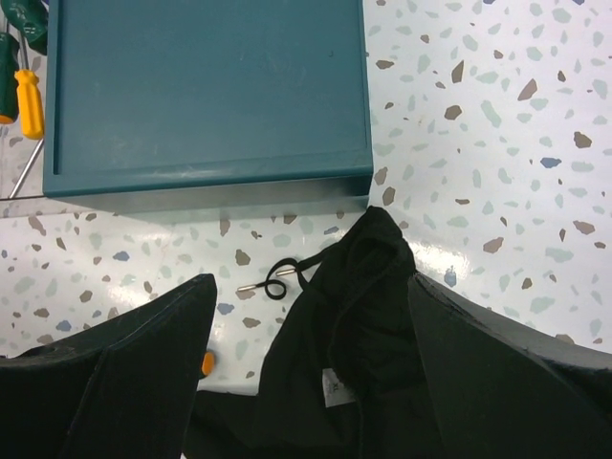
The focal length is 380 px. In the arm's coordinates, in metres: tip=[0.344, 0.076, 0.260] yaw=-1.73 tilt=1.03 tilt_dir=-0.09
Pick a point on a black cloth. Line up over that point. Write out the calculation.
Black cloth: pixel (382, 316)
Going straight down, the gripper lands at: (337, 287)
Offset right in the image ≈ 0.042 m
Offset up in the image ≈ -0.027 m
Image right, in the arm's axes = (cos(yaw), sin(yaw)) = (cos(-1.73), sin(-1.73)) = (-0.159, -0.987)
Image up, in the arm's axes = (-sin(yaw), cos(yaw)) = (0.987, -0.159)
Move = offset right × image right + offset up × image up = 0.042 × (-0.159, -0.987) + (-0.027) × (0.987, -0.159) = (-0.033, -0.037) m
Goal = tip + move = (0.344, 0.076) + (-0.033, -0.037) = (0.311, 0.039) m
Length of the move = √((-0.033)² + (-0.037)²) = 0.050 m
Lined up before moving (within 0.02 m)? 0.050 ≥ 0.02, so no
